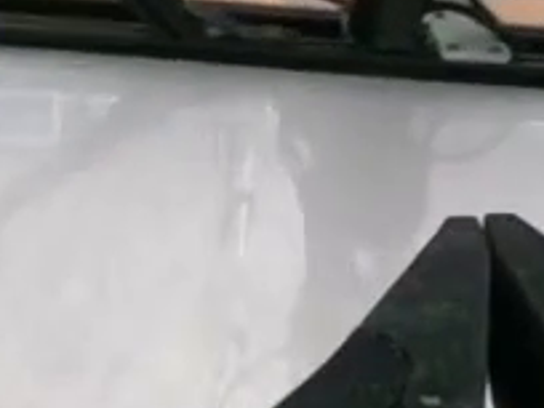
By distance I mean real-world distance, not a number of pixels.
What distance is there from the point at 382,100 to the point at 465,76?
0.220ft

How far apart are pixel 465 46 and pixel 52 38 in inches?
10.57

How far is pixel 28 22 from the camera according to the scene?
567 millimetres

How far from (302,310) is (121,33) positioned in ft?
0.856

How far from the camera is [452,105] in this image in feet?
1.777

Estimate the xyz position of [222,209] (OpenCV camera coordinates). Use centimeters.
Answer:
(-2.3, 0.1, 43.7)

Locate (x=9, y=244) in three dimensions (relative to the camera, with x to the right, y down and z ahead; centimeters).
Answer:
(-11.4, 1.6, 40.6)

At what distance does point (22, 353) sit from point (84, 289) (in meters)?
0.040

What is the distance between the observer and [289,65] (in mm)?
563

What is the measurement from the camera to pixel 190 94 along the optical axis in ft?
1.737

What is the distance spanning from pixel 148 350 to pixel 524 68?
12.94 inches

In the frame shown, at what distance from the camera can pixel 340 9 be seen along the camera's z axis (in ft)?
2.031

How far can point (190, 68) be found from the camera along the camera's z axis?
55.9cm

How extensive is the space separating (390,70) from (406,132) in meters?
0.068

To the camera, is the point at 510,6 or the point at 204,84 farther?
the point at 510,6

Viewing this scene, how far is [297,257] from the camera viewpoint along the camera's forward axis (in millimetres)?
409

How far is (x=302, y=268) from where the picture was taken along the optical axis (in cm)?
40.4

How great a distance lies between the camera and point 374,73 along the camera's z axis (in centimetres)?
56.3

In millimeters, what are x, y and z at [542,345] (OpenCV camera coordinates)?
(24, 12, 75)
